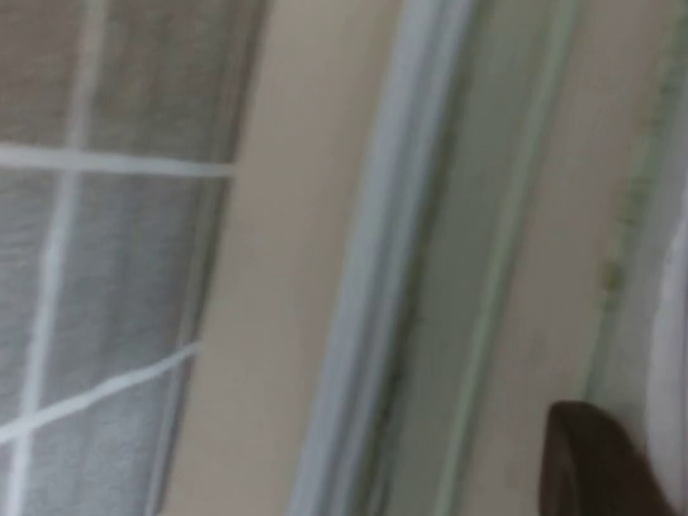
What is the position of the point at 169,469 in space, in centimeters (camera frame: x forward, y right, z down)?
(16.4, -3.7, 4.5)

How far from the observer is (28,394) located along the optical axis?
0.112 metres

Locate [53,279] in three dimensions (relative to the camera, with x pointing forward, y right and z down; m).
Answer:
(0.111, -0.042, 0.003)

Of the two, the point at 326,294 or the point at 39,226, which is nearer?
the point at 39,226

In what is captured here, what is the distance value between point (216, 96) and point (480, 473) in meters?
0.082

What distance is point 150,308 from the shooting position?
0.137 metres

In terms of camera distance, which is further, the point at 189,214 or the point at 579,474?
the point at 189,214

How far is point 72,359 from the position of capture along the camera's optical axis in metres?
0.120

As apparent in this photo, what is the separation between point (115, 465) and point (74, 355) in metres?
0.032

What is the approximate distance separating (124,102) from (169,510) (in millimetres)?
93

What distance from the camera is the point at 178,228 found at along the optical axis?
13.8 centimetres

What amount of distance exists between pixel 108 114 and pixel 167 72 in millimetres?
17

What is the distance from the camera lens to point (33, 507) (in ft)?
0.392

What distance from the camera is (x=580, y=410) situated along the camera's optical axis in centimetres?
10.8

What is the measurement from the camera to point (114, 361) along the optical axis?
13.2cm

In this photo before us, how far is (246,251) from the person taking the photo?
0.154m

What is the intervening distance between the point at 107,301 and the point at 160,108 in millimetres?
33

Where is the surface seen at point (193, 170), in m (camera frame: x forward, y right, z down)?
(0.139, -0.027, -0.016)

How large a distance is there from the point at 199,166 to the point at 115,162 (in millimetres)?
24

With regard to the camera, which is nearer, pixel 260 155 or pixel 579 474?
pixel 579 474

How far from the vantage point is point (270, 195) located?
15.1 cm
